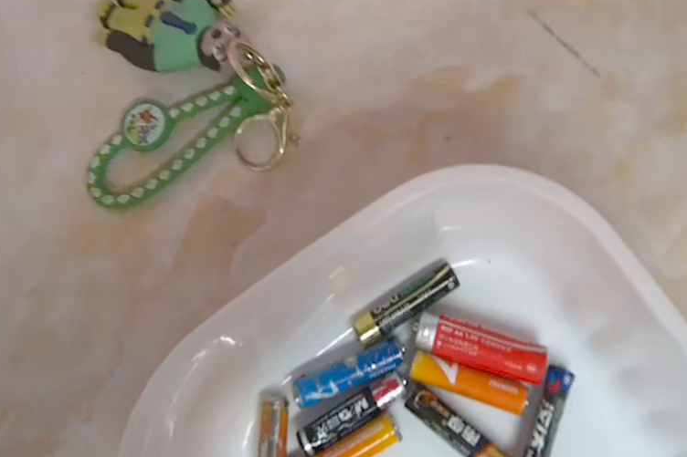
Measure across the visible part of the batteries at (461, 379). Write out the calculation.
Physical size ≈ 4.3 cm
Edge pixels: (413, 363), (527, 401)
Size in the image = √((527 - 413)² + (401 - 363)²) = 120 px
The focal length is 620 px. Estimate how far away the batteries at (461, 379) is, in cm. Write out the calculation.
Distance from the camera = focal length × physical size / size in the image = 620 × 4.3 / 120 = 22.2 cm
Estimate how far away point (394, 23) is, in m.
0.280
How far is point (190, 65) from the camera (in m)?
0.271
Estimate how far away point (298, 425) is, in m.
0.232
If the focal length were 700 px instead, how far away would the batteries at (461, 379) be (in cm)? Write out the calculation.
Distance from the camera = focal length × physical size / size in the image = 700 × 4.3 / 120 = 25.1 cm
